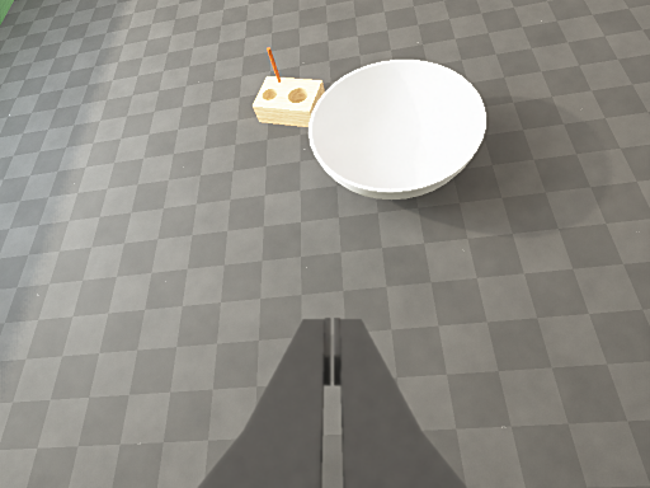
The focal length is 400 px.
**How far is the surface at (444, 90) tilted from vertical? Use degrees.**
24

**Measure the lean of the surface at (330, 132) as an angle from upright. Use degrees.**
34

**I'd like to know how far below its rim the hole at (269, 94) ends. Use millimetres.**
13

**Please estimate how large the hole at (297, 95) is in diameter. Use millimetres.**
26

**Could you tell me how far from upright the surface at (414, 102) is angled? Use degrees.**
43

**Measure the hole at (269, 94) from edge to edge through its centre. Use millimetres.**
20

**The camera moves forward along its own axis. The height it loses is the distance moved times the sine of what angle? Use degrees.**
61

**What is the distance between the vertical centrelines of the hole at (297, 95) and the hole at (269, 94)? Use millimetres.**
37

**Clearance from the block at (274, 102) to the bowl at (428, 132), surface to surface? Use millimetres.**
33

